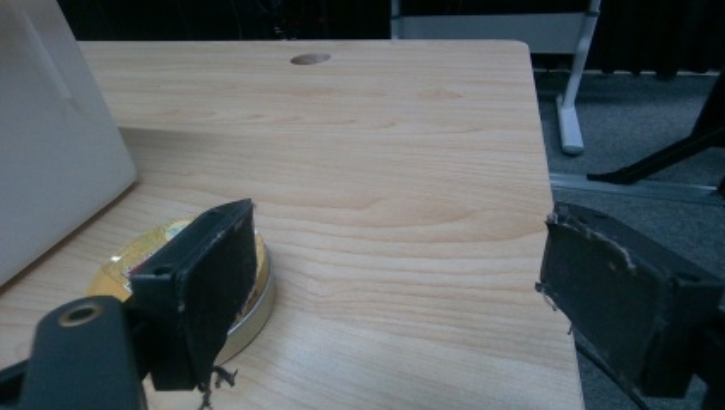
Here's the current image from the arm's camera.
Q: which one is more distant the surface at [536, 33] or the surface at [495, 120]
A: The surface at [536, 33].
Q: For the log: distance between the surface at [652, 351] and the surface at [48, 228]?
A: 250 mm.
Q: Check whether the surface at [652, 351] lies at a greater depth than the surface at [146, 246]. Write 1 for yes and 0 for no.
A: 0
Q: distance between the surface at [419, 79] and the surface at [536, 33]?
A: 1365 mm.
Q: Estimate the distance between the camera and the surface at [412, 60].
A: 402 mm.
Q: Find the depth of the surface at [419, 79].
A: 357 mm.
